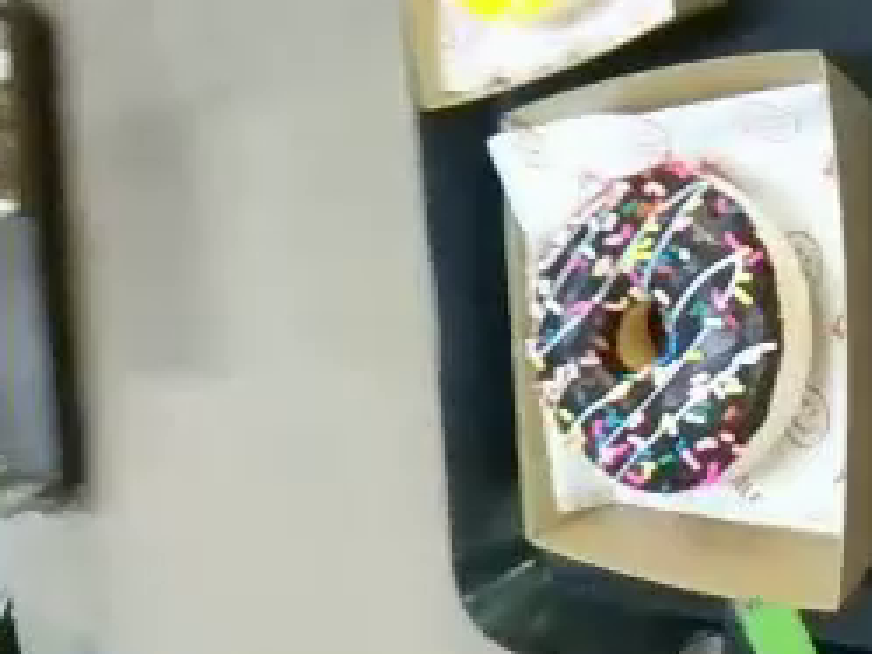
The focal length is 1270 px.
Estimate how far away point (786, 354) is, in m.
0.32
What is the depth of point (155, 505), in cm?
78.3
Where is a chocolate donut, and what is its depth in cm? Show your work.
Position in the image: (660, 330)
Edge pixels: (656, 166), (656, 491)
Size in the image = 491 - 166 = 325 px
Actual size ≈ 9.3 cm
Depth = focal length * actual size / size in the image = 1270 * 9.3 / 325 = 36.3 cm
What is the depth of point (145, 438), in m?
0.79
